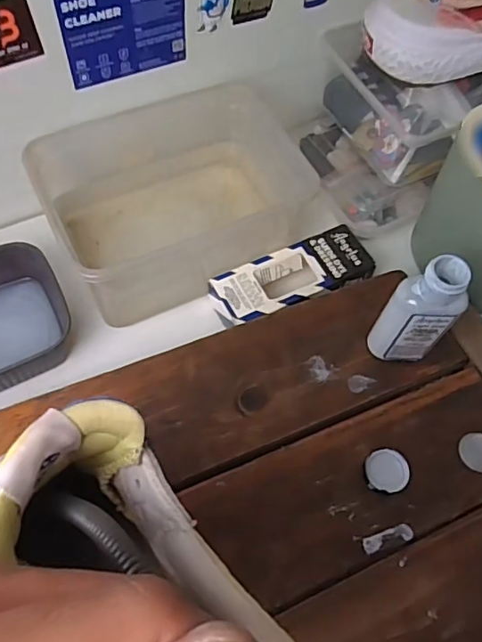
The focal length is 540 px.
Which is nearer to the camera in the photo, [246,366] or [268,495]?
[268,495]

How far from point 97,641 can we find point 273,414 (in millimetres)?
296

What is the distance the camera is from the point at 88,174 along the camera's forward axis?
48.5 centimetres

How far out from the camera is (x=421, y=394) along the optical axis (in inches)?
16.31

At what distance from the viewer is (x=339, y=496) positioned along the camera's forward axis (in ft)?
1.225

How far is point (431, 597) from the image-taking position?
0.346 m

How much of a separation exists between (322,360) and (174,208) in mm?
230

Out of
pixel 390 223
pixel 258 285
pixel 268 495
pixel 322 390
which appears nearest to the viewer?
pixel 268 495

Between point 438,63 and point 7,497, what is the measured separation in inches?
18.04

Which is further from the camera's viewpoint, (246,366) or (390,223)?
(390,223)

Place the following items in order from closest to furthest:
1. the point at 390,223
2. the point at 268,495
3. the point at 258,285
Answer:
the point at 268,495 → the point at 258,285 → the point at 390,223

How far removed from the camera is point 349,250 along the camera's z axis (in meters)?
0.483

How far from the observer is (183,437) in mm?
383

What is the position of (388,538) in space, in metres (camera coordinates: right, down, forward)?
(0.098, 0.145, 0.362)

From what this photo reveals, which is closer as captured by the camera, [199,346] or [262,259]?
[199,346]

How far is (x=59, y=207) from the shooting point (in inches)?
18.98

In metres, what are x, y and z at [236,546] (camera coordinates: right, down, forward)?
(-0.003, 0.146, 0.352)

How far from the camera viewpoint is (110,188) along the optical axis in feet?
1.655

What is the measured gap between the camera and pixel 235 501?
0.366 m

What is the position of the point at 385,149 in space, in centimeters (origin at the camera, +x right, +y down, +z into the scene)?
(14.0, -16.7, 52.3)

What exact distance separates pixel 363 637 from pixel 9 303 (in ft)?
1.209

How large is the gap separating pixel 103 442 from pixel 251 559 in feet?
0.612

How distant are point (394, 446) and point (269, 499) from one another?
99 millimetres
